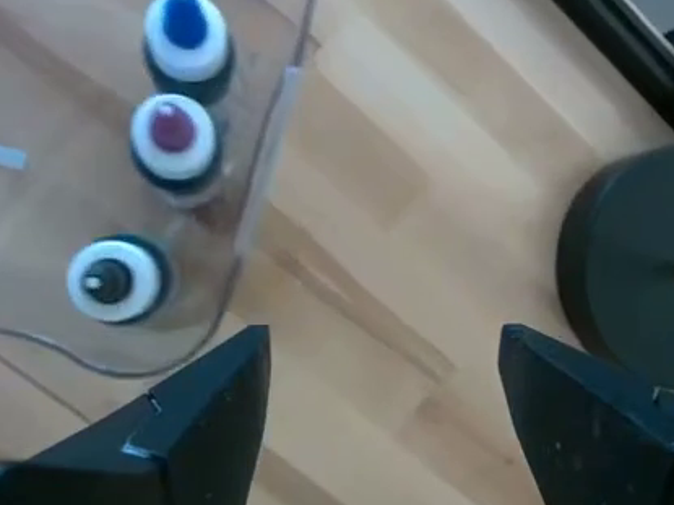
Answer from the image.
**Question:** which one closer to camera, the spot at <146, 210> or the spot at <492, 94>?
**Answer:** The spot at <146, 210>.

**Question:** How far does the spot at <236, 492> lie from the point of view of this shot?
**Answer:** 3.3 inches.

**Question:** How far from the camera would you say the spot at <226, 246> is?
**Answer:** 11.1 inches.

